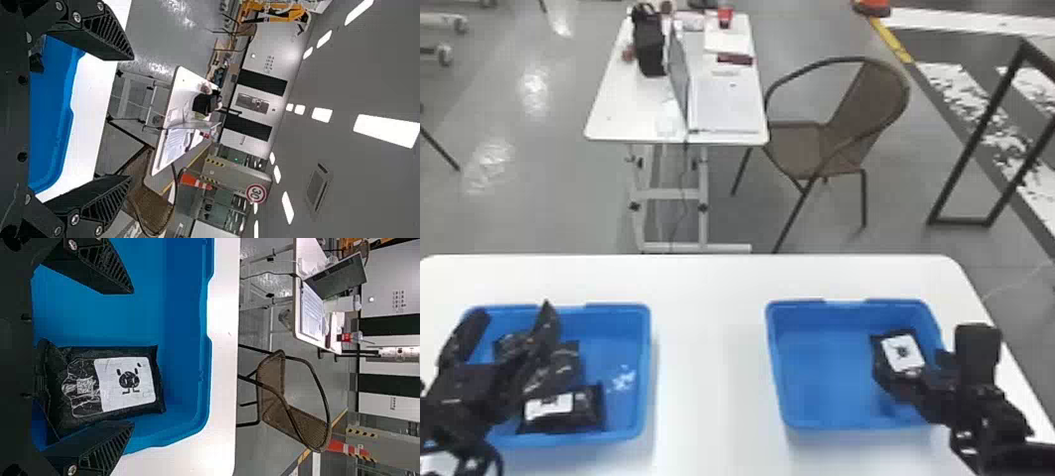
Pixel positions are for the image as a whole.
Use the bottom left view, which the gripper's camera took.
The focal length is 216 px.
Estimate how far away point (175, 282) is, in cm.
30.4
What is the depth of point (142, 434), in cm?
22.2
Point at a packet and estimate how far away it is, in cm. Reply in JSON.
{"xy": [106, 387], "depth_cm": 21.8}
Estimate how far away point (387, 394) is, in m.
6.815
